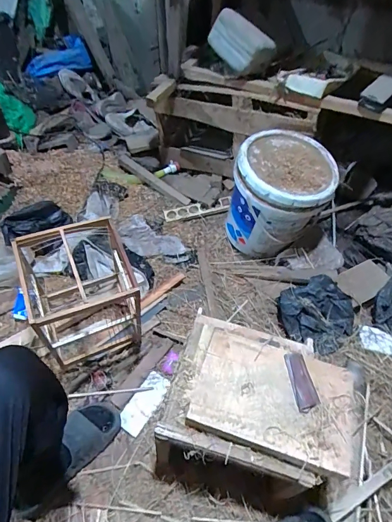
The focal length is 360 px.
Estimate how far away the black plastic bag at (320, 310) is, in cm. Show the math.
Endpoints: (322, 275), (322, 355)
Real size ≈ 24.5 cm
Size in pixels = 355 − 275 = 80 px
Distance = focal length × real size / size in pixels = 360 × 24.5 / 80 = 110.2 cm
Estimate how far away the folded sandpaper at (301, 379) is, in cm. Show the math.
Endpoints: (290, 352), (310, 409)
Real size ≈ 11.6 cm
Size in pixels = √((310 − 290)² + (409 − 352)²) = 60 px
Distance = focal length × real size / size in pixels = 360 × 11.6 / 60 = 69.6 cm
